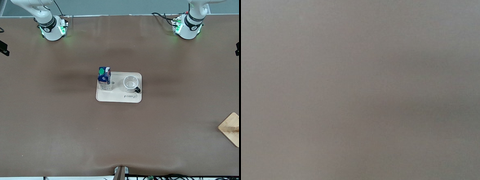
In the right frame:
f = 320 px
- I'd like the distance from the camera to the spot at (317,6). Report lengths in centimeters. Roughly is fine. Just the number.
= 61
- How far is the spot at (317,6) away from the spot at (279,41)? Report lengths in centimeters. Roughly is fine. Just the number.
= 10
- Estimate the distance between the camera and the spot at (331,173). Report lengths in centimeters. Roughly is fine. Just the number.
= 69
